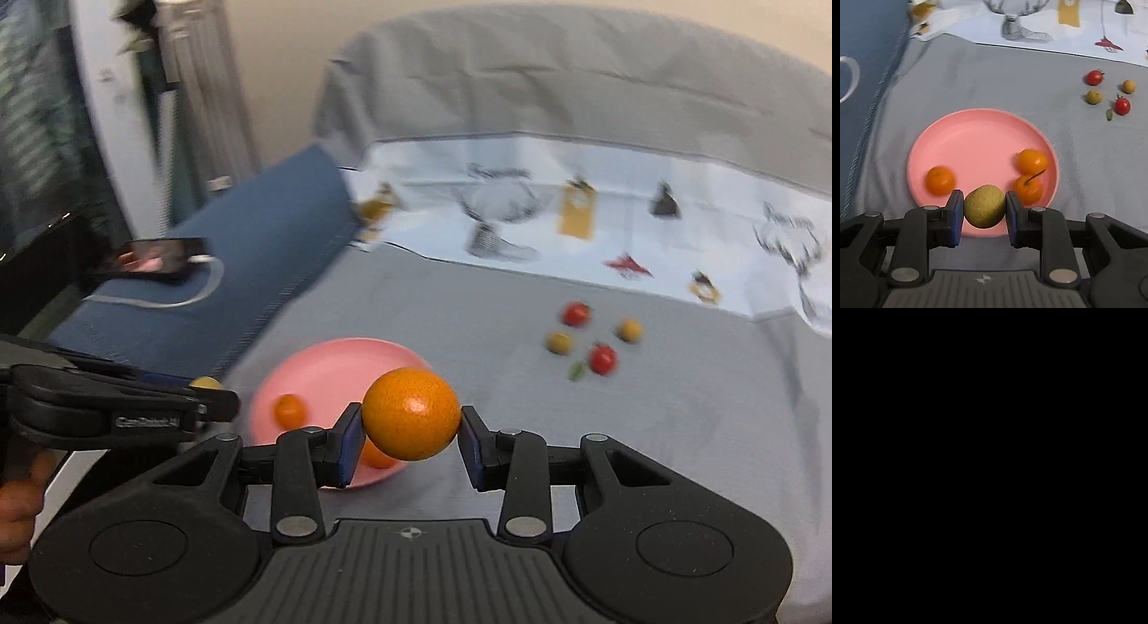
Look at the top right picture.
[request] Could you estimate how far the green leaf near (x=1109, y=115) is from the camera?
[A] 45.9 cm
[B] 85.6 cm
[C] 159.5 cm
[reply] A
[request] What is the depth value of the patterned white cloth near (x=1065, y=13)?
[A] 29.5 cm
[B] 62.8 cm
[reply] B
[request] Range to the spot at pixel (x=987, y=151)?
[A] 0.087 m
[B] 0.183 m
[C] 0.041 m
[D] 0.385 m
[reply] D
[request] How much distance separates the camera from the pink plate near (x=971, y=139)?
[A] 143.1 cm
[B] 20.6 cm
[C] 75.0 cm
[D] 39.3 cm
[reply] D
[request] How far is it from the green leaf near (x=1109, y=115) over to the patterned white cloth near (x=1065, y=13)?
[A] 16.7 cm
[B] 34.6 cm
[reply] B
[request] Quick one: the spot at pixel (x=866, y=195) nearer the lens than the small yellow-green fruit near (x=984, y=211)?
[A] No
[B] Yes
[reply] A
